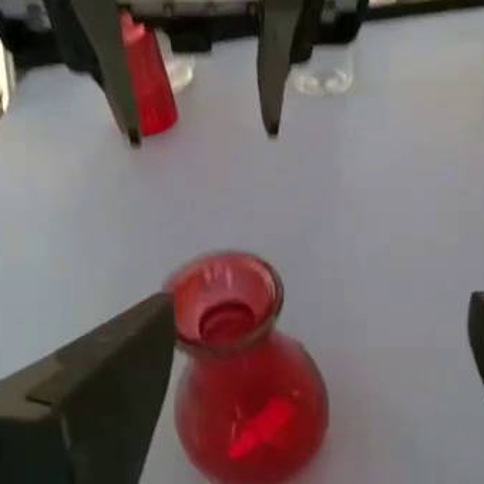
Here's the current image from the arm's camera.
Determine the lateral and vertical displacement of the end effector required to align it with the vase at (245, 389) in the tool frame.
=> 0.021 meters to the left; 0.049 meters down
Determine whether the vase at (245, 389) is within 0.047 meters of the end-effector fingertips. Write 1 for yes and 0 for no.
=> 0
